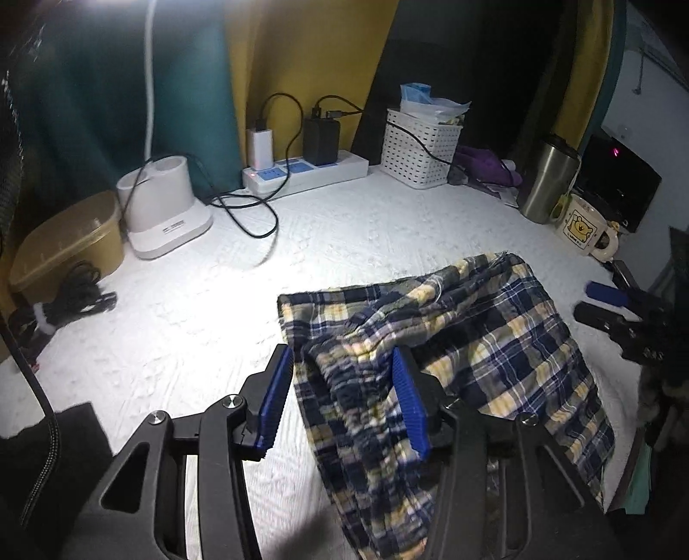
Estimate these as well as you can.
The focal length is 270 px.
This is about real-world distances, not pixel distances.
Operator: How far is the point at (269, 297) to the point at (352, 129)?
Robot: about 0.325 m
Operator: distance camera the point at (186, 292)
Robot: about 0.208 m
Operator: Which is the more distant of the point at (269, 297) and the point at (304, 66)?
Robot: the point at (304, 66)
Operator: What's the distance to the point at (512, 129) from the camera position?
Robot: about 0.511 m
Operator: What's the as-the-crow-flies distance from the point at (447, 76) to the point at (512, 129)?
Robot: about 0.308 m
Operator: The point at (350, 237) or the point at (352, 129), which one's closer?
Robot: the point at (350, 237)
